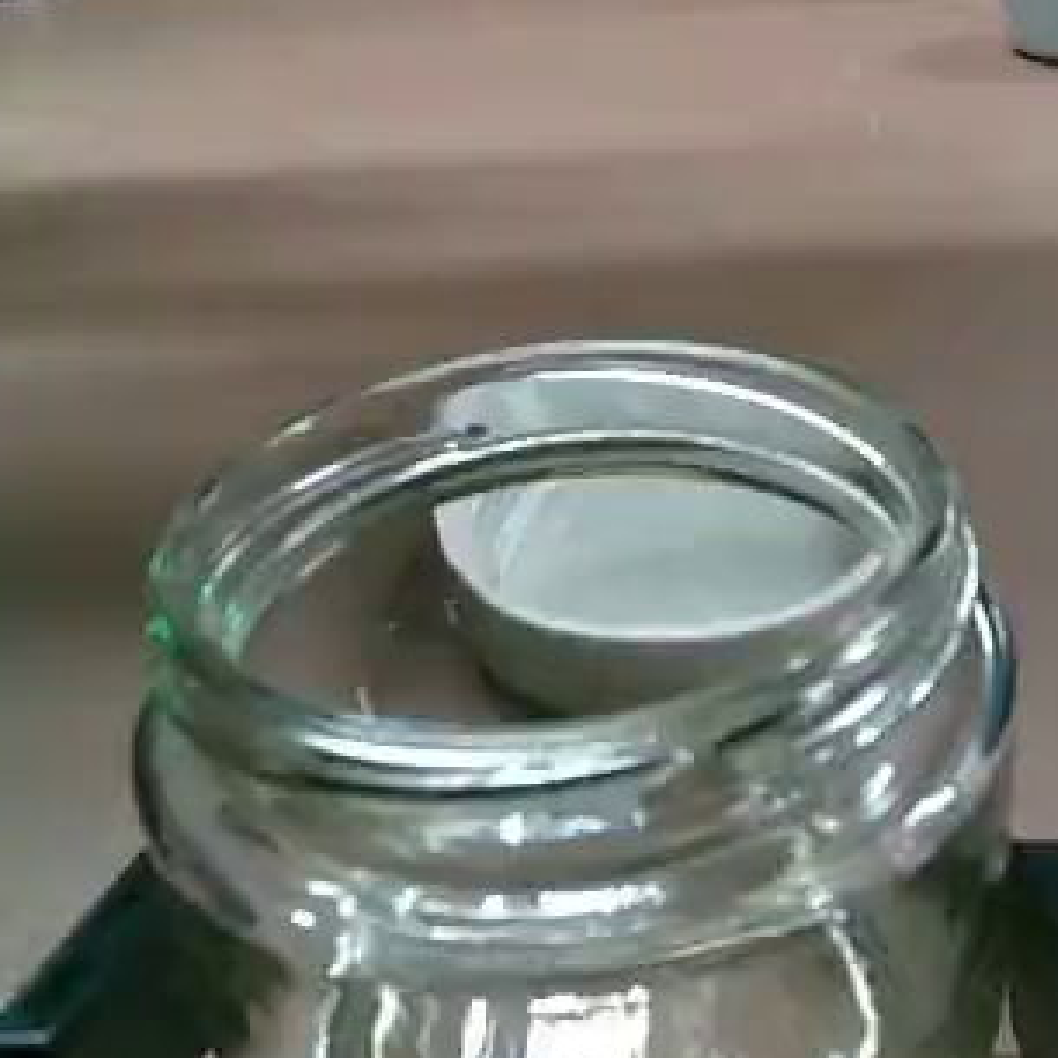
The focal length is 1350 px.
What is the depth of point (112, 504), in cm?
28.4
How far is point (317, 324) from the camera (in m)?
0.374
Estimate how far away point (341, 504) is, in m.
0.157
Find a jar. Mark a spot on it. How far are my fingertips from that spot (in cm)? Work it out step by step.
Where the fingertips would meet: pixel (624, 858), depth ≈ 15.6 cm
Jar: pixel (650, 952), depth ≈ 11.2 cm
Ahead = object depth - fingertip depth = 11.2 - 15.6 = -4.4 cm
Right of the fingertips ≈ 0.4 cm
Down from the fingertips ≈ -0.7 cm
Straight-line distance = √(ahead² + right² + down²) = √((-4.4)² + 0.4² + (-0.7)²) = 4.5 cm
